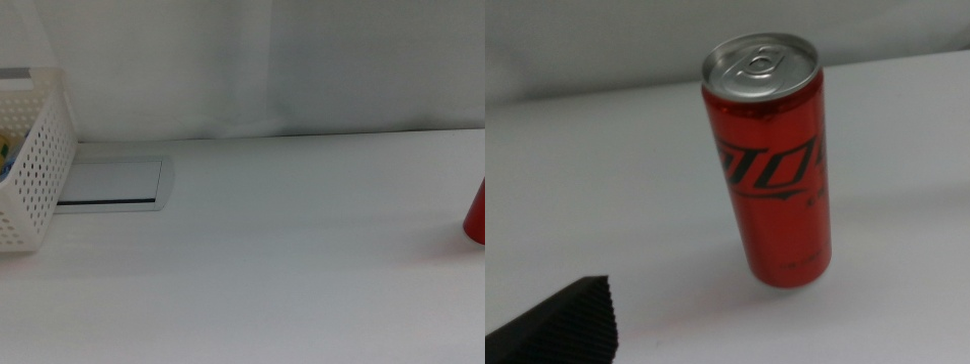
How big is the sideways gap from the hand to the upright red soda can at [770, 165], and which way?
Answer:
Approximately 0.5 inches to the left.
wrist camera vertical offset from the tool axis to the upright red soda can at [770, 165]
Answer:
It's 0.5 inches up.
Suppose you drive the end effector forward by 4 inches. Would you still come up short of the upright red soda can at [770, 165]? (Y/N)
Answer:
N
